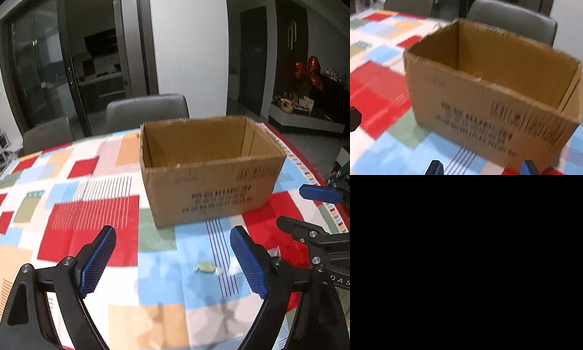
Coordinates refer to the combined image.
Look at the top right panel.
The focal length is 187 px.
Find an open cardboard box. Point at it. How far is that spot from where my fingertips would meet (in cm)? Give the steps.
Where the fingertips would meet: pixel (483, 165), depth ≈ 12.9 cm
Open cardboard box: pixel (494, 99), depth ≈ 19.7 cm
Forward = object depth - fingertip depth = 19.7 - 12.9 = 6.8 cm
Right of the fingertips ≈ 1.3 cm
Down from the fingertips ≈ -5.2 cm
Distance = √(forward² + right² + down²) = √(6.8² + 1.3² + (-5.2)²) = 8.7 cm
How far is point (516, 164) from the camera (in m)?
0.265
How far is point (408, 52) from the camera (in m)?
0.222
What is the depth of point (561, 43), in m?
1.216
